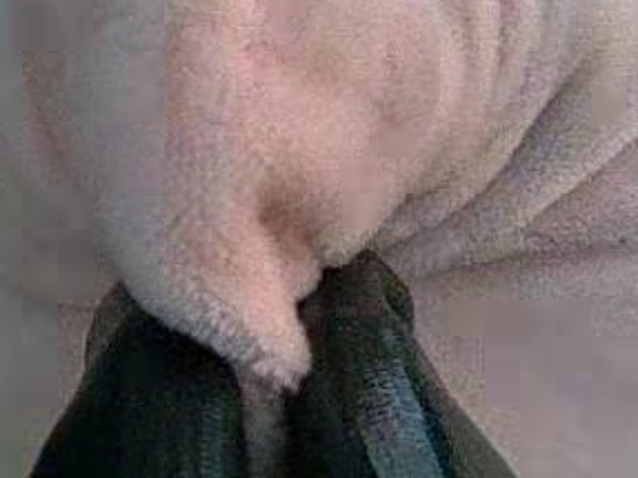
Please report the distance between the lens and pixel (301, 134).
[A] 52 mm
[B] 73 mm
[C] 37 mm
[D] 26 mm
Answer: B
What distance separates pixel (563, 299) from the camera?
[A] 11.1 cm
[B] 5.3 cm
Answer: A
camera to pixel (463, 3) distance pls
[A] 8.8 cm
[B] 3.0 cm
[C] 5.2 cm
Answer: A
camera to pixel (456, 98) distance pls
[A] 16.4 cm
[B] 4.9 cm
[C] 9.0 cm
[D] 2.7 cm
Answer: C
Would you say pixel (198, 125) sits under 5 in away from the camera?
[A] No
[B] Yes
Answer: B
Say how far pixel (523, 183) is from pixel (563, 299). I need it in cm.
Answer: 1.5 cm
